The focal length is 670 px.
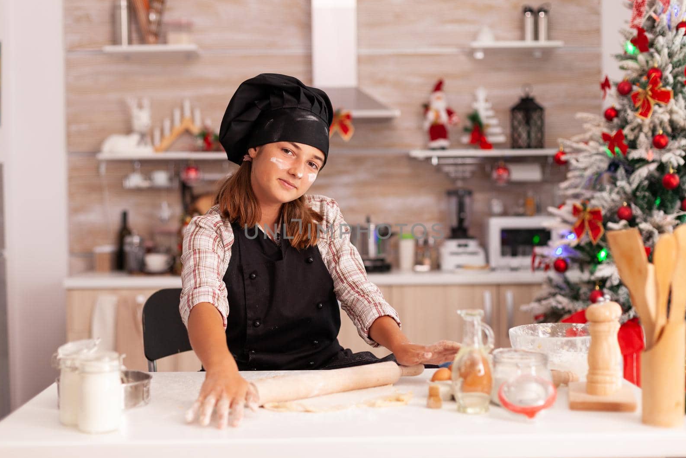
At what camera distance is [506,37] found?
149 inches

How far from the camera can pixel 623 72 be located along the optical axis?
3575 millimetres

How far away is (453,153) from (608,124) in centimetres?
101

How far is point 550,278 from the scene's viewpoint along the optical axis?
2.93 metres

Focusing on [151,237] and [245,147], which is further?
[151,237]

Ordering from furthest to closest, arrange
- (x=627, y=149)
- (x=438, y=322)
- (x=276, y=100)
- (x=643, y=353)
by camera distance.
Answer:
(x=438, y=322), (x=627, y=149), (x=276, y=100), (x=643, y=353)

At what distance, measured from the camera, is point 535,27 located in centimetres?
372

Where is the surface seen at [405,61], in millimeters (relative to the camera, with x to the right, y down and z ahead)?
(355, -945, 3786)

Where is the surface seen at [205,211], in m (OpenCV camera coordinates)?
(-0.76, -0.10, 3.72)

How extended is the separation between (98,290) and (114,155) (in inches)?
29.2

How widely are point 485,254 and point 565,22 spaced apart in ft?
4.53

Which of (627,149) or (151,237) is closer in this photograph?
(627,149)

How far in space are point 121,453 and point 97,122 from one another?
10.4 feet

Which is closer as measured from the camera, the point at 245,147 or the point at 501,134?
the point at 245,147

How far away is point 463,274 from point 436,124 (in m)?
0.86

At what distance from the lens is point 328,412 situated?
1096mm

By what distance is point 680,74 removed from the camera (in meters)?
2.48

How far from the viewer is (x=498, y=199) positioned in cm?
384

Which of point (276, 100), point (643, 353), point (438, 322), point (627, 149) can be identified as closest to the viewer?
point (643, 353)

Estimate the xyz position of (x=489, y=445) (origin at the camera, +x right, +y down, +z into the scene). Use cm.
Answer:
(21, 31, 96)

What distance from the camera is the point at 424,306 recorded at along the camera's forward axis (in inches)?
131

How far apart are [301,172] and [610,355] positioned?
0.85 meters

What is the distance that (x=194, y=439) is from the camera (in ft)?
3.16
